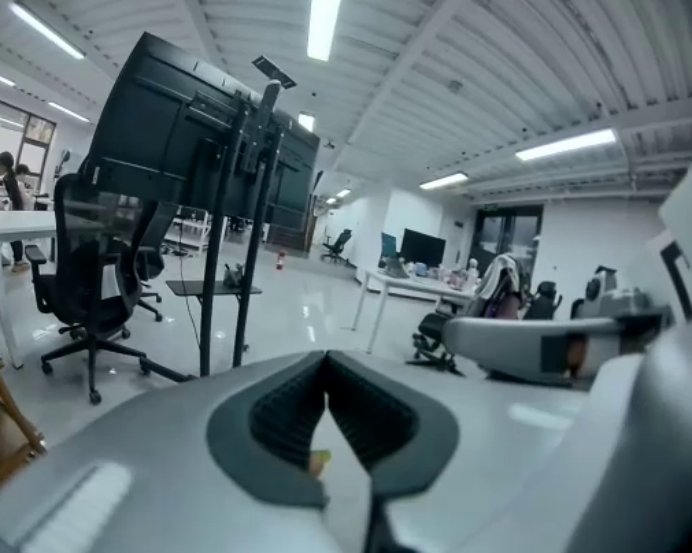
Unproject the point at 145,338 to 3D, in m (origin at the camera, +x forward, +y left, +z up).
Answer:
(1.059, 1.383, -0.497)

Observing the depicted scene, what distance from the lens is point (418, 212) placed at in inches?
166.85

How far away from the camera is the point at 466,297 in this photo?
1.957 metres

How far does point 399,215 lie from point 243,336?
3932 millimetres

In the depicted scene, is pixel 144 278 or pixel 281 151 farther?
pixel 144 278

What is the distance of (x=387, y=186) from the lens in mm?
4098

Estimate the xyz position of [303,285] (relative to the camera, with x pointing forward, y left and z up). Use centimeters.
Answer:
(352.4, 73.0, -16.3)

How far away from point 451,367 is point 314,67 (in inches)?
132.50

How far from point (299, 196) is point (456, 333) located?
1242 millimetres

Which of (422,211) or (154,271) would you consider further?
(422,211)

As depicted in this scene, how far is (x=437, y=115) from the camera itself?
6.716 feet

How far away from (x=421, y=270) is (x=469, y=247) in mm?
3092

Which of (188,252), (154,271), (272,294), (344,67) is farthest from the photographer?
(188,252)

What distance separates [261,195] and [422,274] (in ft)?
6.494

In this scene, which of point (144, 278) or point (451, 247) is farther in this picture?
point (451, 247)

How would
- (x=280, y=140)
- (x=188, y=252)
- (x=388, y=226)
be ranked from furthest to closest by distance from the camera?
(x=388, y=226) > (x=188, y=252) > (x=280, y=140)

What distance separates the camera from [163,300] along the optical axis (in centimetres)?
157.3

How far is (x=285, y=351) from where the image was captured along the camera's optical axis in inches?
63.89

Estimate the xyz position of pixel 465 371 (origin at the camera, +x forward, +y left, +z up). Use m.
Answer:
(1.861, -1.171, -0.948)

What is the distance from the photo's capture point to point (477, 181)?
351.0 cm

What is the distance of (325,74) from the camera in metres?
1.648

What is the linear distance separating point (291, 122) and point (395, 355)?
2103 mm

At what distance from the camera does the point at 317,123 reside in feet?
9.160
